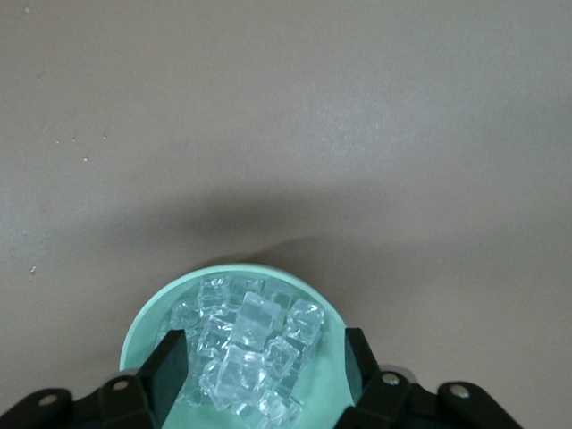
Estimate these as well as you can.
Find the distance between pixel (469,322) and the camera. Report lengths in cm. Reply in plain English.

The camera is 23.7 cm from pixel (469,322).

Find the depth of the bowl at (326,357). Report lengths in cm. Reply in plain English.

21.2 cm, roughly.

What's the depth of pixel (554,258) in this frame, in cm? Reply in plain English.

Maybe 23.0 cm.

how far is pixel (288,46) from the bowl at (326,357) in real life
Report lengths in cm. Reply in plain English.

That's roughly 19.7 cm.

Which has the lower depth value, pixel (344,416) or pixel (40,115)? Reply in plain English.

The nearer one is pixel (344,416).

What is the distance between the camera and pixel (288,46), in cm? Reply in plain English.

Approximately 22.0 cm.

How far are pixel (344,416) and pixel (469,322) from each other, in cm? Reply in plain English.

Estimated: 18.8 cm.

